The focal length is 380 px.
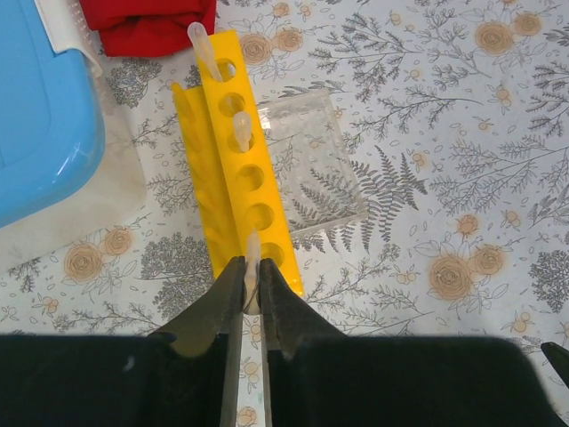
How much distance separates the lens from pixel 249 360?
14.31 inches

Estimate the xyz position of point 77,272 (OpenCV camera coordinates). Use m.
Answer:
(-0.210, 0.060, 0.371)

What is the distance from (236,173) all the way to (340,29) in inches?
9.22

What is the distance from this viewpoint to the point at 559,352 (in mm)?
269

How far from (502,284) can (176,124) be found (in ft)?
1.205

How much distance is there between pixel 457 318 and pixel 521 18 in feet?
1.097

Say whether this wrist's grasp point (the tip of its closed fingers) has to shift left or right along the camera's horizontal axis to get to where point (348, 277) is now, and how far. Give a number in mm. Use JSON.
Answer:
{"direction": "right", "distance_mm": 74}

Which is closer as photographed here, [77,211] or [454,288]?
[77,211]

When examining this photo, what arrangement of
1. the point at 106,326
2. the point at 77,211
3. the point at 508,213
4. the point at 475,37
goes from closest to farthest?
1. the point at 77,211
2. the point at 106,326
3. the point at 508,213
4. the point at 475,37

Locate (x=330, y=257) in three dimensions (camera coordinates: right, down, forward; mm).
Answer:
(45, 44, 383)

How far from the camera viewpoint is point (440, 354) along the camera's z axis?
34 millimetres

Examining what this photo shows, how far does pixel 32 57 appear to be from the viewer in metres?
0.212

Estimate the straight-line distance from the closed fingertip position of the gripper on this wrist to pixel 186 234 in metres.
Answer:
0.249

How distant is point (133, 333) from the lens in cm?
36.4

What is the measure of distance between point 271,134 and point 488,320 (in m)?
0.282

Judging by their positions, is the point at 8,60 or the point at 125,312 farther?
the point at 125,312

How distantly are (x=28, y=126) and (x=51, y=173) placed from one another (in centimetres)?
3.2

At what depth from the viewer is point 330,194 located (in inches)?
15.51

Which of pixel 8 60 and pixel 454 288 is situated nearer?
pixel 8 60

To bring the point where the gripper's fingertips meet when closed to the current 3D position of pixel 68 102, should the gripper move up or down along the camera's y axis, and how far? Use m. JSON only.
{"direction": "up", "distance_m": 0.083}

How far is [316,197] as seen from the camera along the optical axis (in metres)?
0.393

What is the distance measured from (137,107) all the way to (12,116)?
0.207 m

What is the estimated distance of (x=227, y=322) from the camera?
8.7 cm

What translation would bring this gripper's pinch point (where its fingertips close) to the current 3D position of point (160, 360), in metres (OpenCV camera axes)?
(-0.001, -0.005, -0.109)

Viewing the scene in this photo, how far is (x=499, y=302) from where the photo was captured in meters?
0.382

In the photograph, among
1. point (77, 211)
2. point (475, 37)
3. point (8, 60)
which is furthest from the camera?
point (475, 37)

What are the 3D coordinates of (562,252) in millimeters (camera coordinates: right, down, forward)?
(274, 38, 393)
